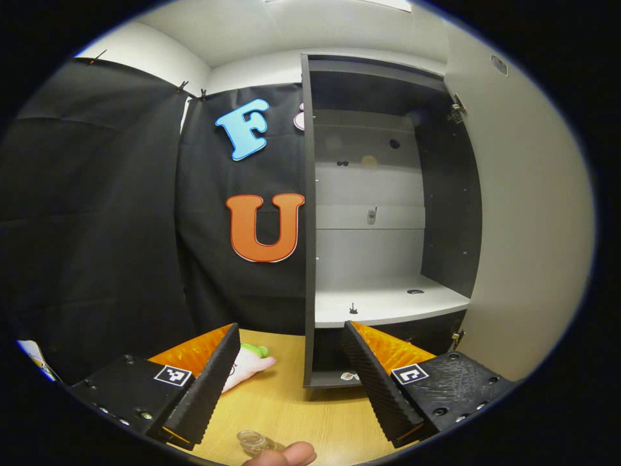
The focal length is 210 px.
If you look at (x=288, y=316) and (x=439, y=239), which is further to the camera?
(x=288, y=316)

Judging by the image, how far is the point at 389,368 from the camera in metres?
0.08

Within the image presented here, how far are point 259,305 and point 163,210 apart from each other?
0.58 m

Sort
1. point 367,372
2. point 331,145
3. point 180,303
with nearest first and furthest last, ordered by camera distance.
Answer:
point 367,372 → point 331,145 → point 180,303

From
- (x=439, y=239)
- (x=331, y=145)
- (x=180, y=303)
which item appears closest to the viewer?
(x=439, y=239)

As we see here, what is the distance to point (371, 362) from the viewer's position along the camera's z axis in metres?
0.09

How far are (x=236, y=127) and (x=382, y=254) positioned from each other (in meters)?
0.82

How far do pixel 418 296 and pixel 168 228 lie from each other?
0.87 metres

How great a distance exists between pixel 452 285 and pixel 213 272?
2.718ft

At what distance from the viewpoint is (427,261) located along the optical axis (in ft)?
1.78

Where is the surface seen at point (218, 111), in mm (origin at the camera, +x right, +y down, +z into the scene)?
(-426, -662, 739)

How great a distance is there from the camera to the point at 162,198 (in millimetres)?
639

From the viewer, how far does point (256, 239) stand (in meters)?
0.75

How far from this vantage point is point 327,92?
409 mm

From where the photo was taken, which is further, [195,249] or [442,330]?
[195,249]

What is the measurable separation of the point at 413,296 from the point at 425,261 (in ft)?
0.69

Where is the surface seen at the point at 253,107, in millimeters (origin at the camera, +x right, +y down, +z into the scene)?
(-251, -662, 749)

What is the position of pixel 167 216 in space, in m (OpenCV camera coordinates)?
(-0.565, -0.077, 0.665)

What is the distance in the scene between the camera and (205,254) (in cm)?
74.8

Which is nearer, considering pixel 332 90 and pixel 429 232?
pixel 332 90

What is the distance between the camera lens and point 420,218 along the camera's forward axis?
0.56 metres

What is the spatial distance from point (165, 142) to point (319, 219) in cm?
73.0

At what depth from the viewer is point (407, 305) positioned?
0.35 m
